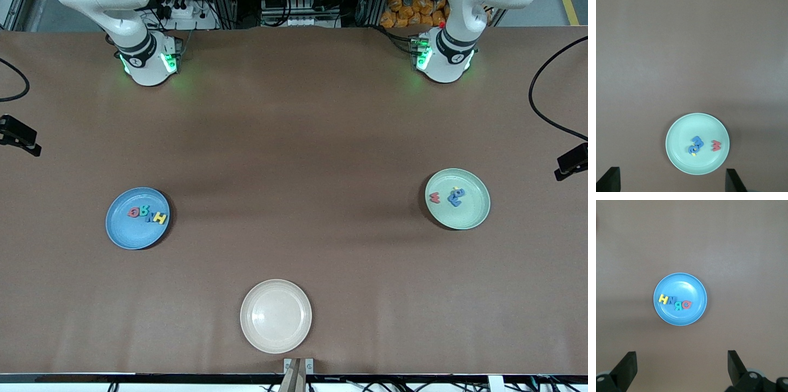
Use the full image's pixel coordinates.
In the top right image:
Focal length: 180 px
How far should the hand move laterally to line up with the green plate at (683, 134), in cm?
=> right 0.6 centimetres
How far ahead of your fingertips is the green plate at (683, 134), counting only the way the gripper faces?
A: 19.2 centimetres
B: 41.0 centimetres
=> B
